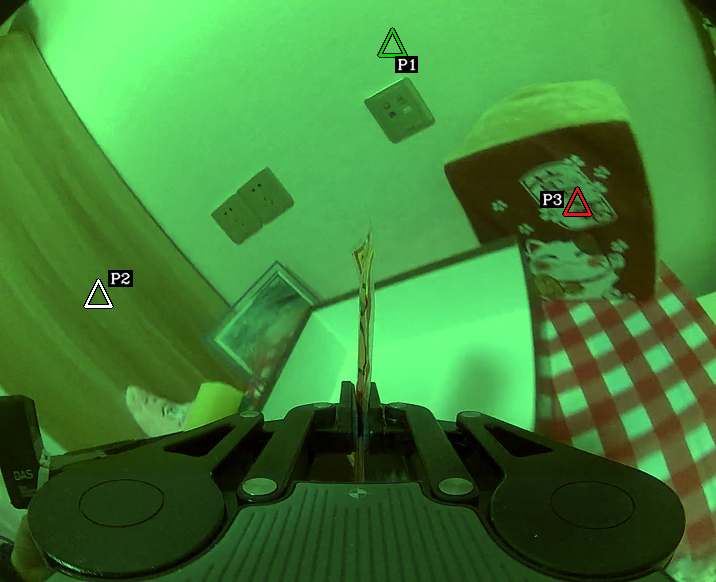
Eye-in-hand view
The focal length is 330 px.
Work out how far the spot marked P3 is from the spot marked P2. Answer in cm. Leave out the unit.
73.7
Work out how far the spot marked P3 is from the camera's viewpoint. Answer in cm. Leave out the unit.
27.7
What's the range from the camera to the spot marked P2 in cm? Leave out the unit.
48.2
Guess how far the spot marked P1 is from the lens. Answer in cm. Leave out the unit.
40.1
